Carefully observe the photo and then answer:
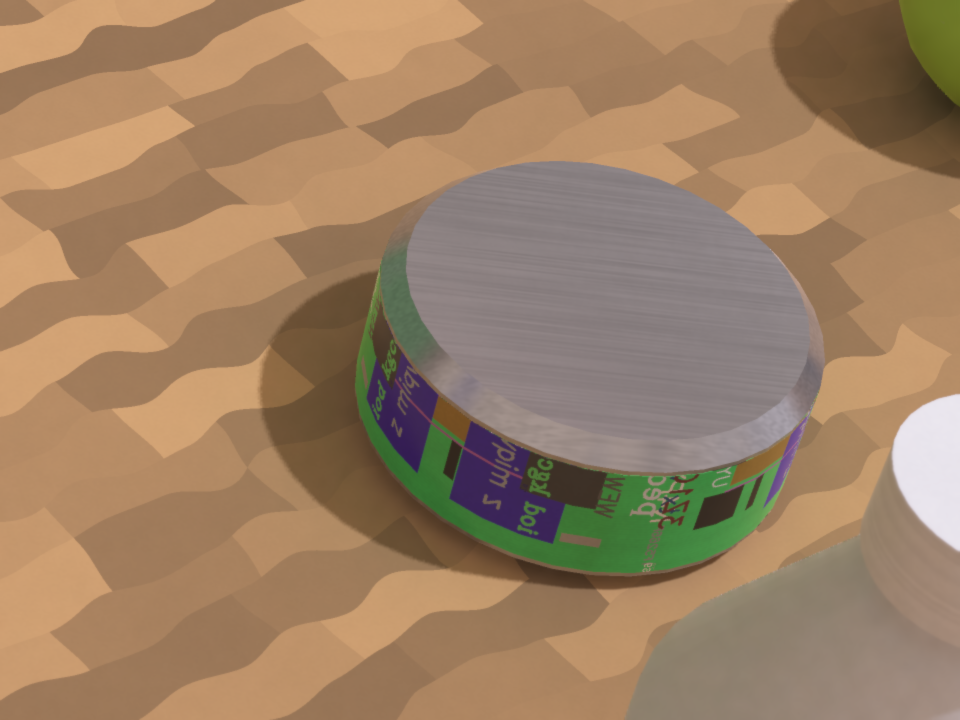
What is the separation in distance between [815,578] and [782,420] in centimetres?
18.9

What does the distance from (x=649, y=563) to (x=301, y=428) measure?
0.071 metres

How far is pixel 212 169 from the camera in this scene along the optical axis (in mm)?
624

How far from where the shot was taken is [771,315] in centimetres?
57.0

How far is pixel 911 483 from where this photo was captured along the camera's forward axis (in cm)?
34.3

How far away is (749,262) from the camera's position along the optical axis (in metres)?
0.581

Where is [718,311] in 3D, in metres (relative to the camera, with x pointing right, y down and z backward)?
(0.044, -0.009, -0.568)

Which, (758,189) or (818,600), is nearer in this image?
(818,600)

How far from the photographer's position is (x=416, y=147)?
64.3 cm

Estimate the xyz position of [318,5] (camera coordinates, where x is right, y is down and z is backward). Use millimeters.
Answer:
(-36, -78, -673)

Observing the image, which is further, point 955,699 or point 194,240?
point 194,240

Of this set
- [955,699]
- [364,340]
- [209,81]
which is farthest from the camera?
[209,81]

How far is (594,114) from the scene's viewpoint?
664 mm

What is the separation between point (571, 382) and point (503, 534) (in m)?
0.031

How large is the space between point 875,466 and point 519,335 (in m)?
0.089

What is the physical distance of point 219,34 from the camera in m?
0.658

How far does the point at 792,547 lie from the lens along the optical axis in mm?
577

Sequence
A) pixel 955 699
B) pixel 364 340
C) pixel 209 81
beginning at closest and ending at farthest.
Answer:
pixel 955 699 → pixel 364 340 → pixel 209 81

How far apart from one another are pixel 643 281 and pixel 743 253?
0.024m

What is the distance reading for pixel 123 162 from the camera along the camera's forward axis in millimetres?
620

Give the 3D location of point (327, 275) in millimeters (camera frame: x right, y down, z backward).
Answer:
(-30, -17, -607)

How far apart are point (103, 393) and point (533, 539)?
0.086 metres

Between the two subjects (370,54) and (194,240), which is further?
(370,54)
